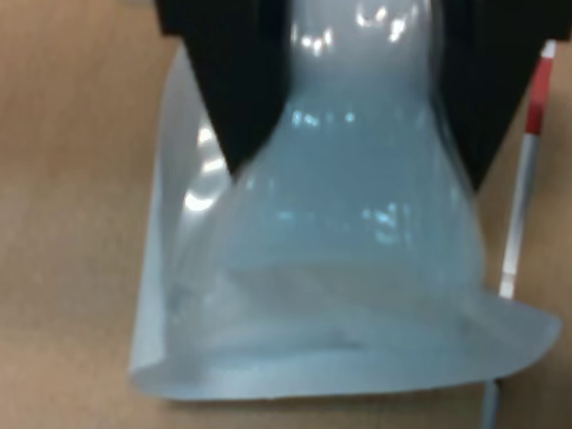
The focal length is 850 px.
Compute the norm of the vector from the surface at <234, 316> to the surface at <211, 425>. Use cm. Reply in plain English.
The segment joining the surface at <234, 316> and the surface at <211, 425> has a length of 1.6 centimetres.
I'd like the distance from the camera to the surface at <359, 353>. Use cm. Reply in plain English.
From where the picture was taken, the surface at <359, 353> is about 11.0 centimetres away.
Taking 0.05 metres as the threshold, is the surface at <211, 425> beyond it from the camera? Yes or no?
Yes.
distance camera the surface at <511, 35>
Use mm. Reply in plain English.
From the lens, the surface at <511, 35> is about 94 millimetres away.
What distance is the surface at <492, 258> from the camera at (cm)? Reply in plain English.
The camera sees the surface at <492, 258> at a depth of 12.1 centimetres.
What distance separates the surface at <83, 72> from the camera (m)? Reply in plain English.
The surface at <83, 72> lies at roughly 0.148 metres from the camera.
